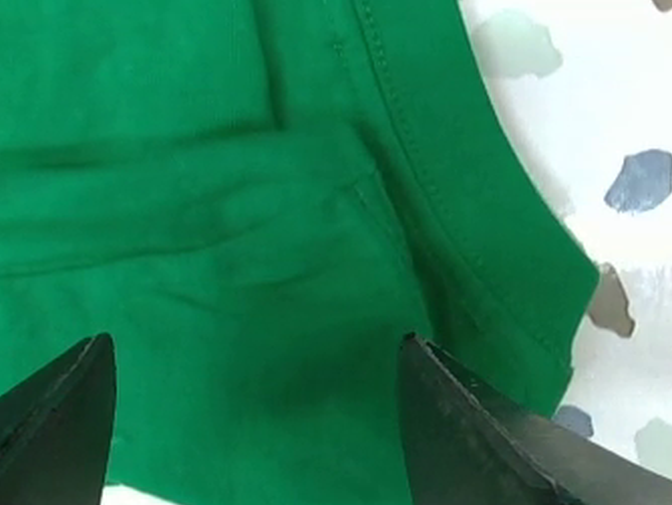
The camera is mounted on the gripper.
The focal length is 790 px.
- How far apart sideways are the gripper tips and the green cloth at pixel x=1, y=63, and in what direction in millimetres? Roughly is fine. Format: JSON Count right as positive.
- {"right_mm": -60}
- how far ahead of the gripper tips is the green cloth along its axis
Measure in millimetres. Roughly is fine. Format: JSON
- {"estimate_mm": 72}
